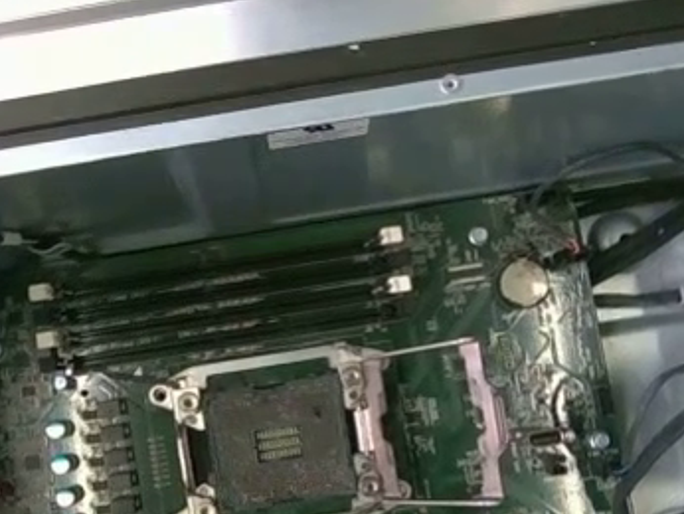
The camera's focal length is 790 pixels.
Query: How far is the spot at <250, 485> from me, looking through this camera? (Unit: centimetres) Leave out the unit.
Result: 32
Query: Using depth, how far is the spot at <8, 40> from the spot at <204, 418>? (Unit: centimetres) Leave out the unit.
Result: 20
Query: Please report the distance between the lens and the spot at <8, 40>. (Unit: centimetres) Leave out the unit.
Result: 37
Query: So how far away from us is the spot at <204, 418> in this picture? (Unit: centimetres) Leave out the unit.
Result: 32
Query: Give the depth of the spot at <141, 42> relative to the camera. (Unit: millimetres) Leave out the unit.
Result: 373
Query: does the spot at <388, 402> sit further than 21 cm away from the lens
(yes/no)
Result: Yes.
